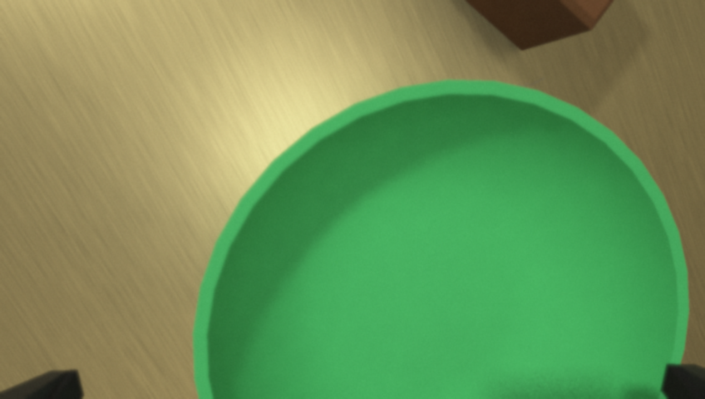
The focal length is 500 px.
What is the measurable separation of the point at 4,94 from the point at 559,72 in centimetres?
14.5

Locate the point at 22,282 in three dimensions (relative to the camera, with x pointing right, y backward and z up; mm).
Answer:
(-85, -128, -21)

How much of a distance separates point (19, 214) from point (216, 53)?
0.209 ft

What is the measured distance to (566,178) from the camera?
0.423 feet

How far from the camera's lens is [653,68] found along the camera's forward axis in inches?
5.71

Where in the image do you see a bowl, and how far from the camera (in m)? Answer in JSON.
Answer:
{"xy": [446, 258], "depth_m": 0.140}

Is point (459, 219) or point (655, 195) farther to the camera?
point (459, 219)

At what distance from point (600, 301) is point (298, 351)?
0.277 ft

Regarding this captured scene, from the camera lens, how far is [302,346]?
135 millimetres

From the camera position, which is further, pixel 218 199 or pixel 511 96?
pixel 218 199

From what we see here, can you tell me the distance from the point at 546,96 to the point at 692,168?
75mm

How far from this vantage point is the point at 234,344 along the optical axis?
11.8 cm

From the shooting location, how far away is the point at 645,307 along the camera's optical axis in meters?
0.131

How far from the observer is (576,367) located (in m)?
0.142

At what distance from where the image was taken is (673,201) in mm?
153

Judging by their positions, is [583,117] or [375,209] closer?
[583,117]

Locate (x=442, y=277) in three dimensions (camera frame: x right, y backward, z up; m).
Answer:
(0.025, -0.141, -0.022)

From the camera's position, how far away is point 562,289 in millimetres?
143
